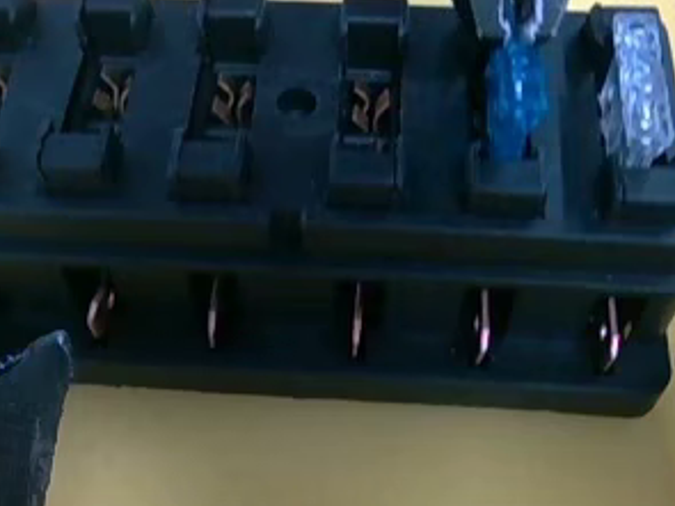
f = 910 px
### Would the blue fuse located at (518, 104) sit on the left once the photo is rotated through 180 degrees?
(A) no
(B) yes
B

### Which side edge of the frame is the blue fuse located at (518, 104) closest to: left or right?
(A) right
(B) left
A

